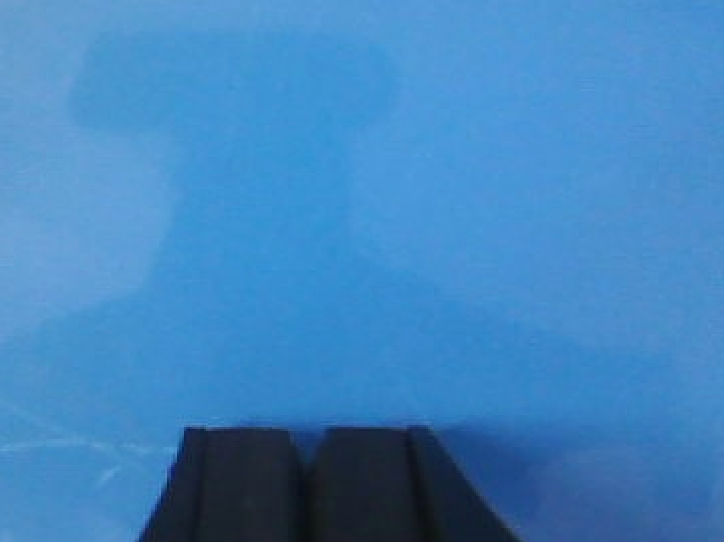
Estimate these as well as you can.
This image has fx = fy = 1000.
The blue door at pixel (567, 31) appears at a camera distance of 12.0 cm.
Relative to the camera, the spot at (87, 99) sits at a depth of 11.9 cm.
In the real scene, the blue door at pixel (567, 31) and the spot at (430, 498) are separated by 5.9 cm, point to point.
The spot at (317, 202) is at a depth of 12.1 cm.
